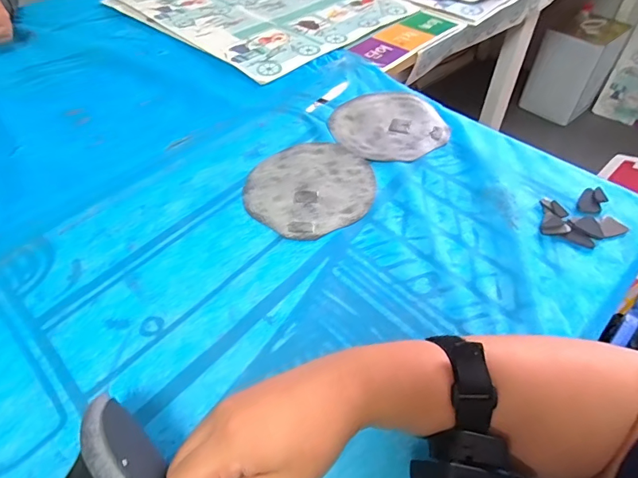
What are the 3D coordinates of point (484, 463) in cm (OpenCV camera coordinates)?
(9.5, 12.9, 23.4)

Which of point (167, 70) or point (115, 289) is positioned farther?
point (167, 70)

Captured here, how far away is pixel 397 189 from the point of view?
18.76 inches

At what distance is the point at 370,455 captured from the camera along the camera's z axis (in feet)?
0.976

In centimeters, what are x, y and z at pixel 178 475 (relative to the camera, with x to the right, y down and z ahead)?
(-7.4, 12.5, 21.5)

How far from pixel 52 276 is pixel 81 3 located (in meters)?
0.856

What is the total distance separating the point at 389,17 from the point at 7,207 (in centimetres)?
72.8

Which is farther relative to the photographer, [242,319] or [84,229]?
[84,229]

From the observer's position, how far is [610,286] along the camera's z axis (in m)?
0.380

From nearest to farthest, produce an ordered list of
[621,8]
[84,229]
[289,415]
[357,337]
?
[289,415] → [357,337] → [84,229] → [621,8]

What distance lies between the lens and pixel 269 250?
0.431 meters

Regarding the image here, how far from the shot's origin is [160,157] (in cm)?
55.0

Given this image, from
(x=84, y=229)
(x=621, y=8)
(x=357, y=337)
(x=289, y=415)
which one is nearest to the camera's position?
(x=289, y=415)

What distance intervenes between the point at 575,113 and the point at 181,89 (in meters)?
2.030

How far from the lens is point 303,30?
77.5 centimetres

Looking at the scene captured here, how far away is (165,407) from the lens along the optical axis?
0.328 meters

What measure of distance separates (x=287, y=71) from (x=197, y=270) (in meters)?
0.407

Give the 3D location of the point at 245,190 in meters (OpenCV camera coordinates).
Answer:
(-0.088, -0.058, 0.490)

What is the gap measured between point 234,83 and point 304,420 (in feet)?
1.844

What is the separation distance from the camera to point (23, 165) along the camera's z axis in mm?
553

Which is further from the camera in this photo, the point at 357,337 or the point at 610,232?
the point at 610,232

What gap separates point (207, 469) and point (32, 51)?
919 millimetres

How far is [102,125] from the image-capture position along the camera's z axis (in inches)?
23.91
